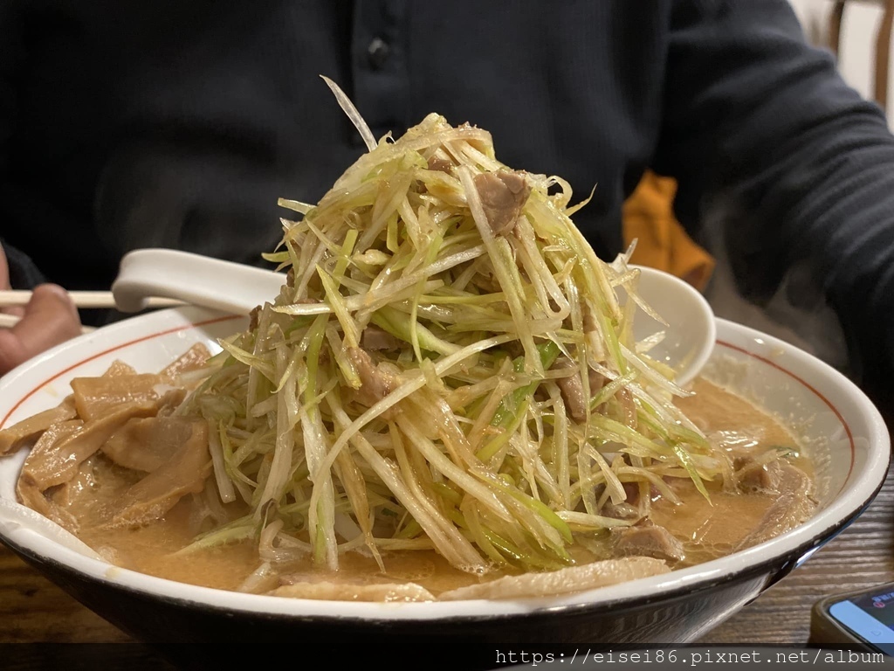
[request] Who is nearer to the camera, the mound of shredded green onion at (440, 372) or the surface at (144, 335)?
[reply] The mound of shredded green onion at (440, 372)
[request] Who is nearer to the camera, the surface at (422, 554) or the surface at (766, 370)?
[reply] The surface at (422, 554)
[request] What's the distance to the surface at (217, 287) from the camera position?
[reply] 374 mm
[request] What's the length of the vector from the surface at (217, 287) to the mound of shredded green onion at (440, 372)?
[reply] 153 mm
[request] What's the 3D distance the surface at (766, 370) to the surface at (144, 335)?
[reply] 220 mm
